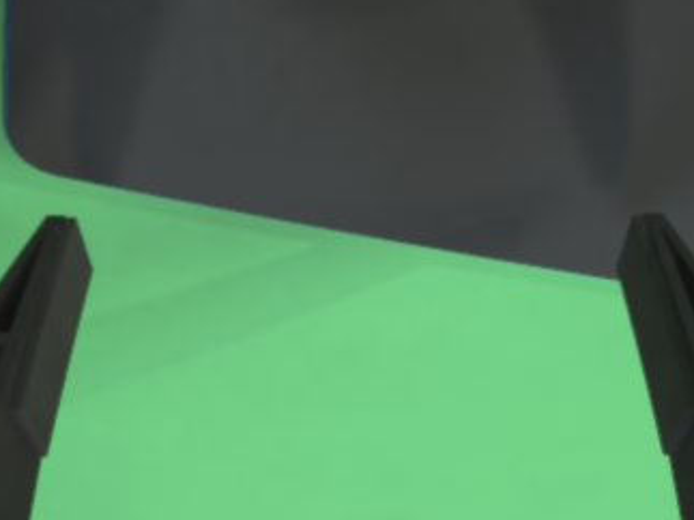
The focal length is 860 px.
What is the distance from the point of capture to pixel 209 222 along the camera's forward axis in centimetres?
16.6

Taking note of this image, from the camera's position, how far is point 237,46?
12.7cm

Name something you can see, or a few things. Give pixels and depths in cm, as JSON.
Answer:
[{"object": "phone", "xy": [411, 37], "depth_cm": 12.6}]

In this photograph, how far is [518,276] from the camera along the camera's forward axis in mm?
178

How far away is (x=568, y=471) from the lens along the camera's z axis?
0.243 m

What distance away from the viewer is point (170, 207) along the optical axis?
0.163m
